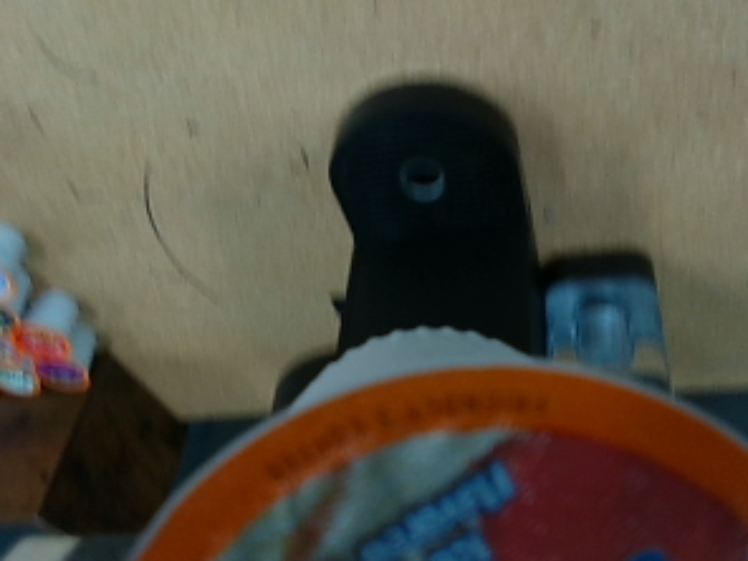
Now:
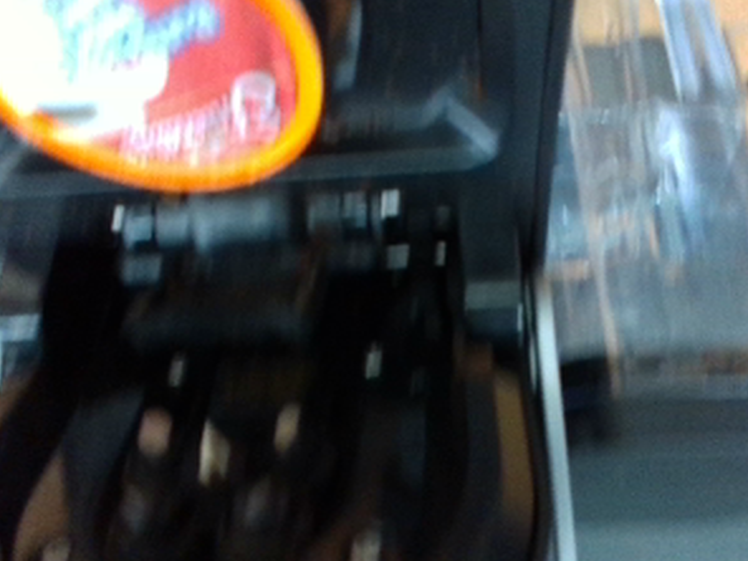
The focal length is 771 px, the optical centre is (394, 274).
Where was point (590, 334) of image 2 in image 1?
out of view
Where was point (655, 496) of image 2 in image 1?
out of view
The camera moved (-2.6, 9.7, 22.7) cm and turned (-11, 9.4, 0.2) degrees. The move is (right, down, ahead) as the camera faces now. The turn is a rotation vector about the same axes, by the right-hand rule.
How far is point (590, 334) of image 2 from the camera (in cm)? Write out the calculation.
In image 1: out of view, so can't triangulate
Depth by eye ≈ 21.4 cm
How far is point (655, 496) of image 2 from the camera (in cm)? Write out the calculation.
In image 1: out of view, so can't triangulate
Depth by eye ≈ 23.8 cm
